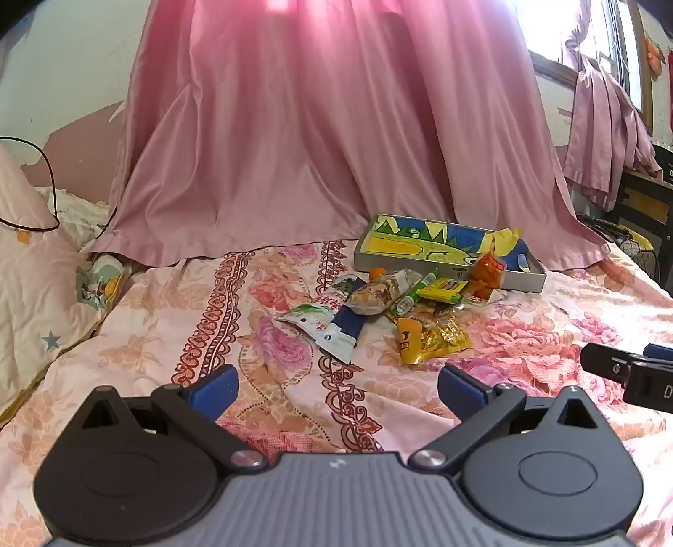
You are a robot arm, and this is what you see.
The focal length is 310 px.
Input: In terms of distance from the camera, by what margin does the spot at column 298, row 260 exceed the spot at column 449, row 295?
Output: 18.7 cm
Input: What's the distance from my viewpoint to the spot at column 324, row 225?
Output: 73.6 cm
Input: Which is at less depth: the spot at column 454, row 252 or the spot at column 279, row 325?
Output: the spot at column 279, row 325
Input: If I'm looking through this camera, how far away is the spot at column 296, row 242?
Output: 65.7 cm
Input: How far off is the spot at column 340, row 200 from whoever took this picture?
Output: 76.9 cm
